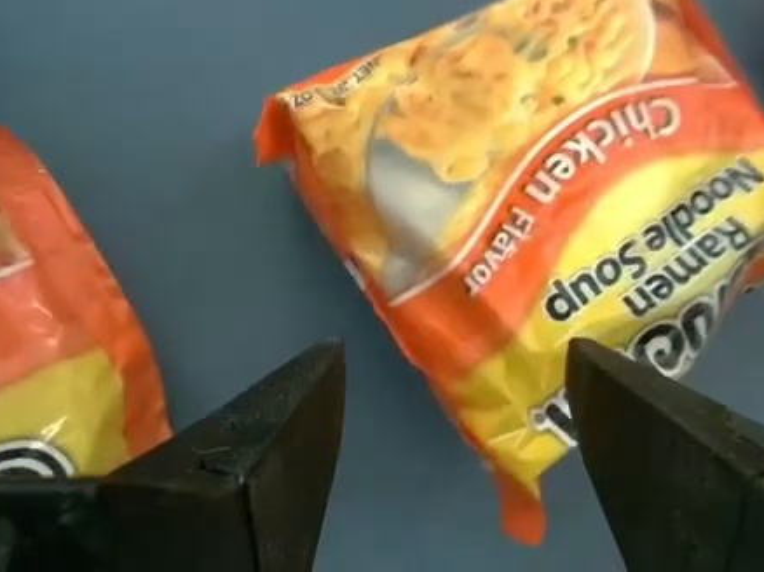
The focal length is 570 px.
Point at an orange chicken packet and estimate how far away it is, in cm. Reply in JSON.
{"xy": [576, 243], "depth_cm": 12.7}
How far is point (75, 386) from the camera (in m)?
0.112
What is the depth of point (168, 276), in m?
0.141
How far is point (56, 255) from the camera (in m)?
0.122
